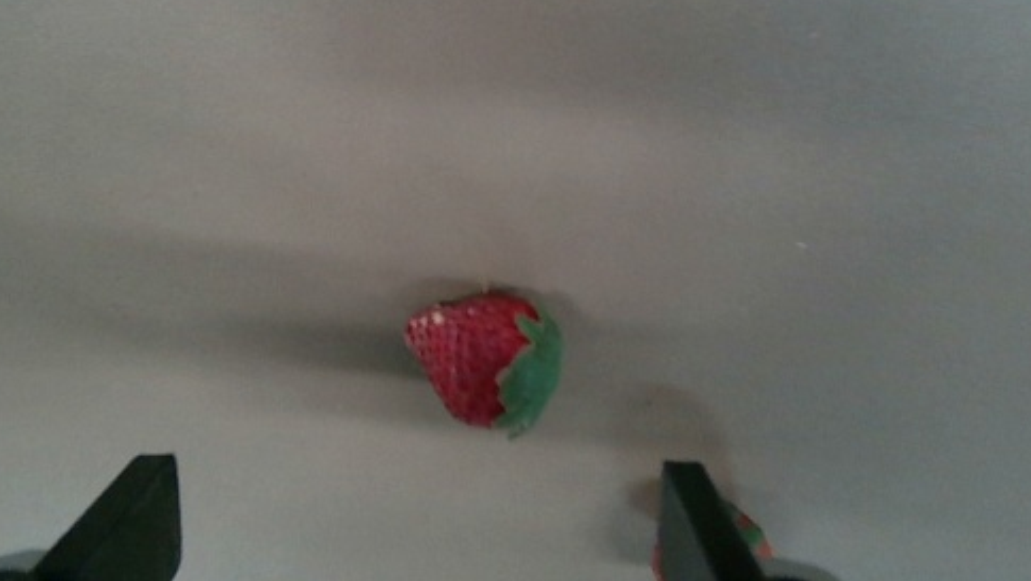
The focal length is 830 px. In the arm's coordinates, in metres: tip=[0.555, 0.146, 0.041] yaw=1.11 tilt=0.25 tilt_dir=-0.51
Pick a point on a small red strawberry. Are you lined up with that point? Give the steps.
Small red strawberry: pixel (487, 350)
Going straight down, the gripper lands at: (435, 384)
Error right in the picture ≈ 0.013 m
Error up in the picture ≈ 0.008 m
Picture right, in the arm's axes = (cos(yaw), sin(yaw)) = (cos(1.11), sin(1.11)) = (0.445, 0.896)
Picture up, in the arm's axes = (-sin(yaw), cos(yaw)) = (-0.896, 0.445)
Move = error right × picture right + error up × picture up = 0.013 × (0.445, 0.896) + 0.008 × (-0.896, 0.445) = (-0.001, 0.015) m
Target = tip + move = (0.555, 0.146) + (-0.001, 0.015) = (0.554, 0.161) m
Length of the move = √((-0.001)² + 0.015²) = 0.015 m
Lined up (within 0.02 m)? 0.015 < 0.02, so yes
